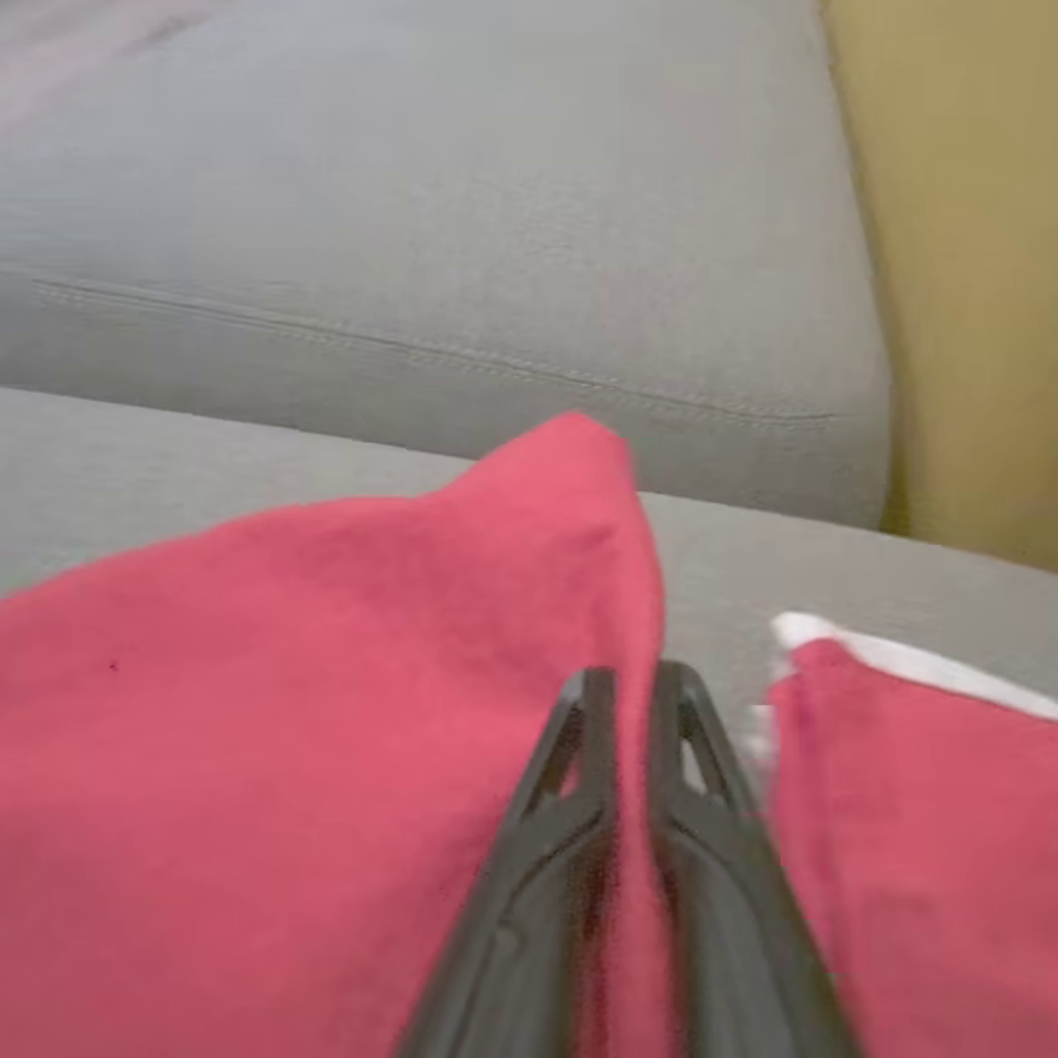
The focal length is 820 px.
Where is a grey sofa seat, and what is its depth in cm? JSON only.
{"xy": [445, 209], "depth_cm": 43.6}
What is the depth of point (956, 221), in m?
0.517
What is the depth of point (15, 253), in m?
0.395
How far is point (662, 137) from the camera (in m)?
0.539
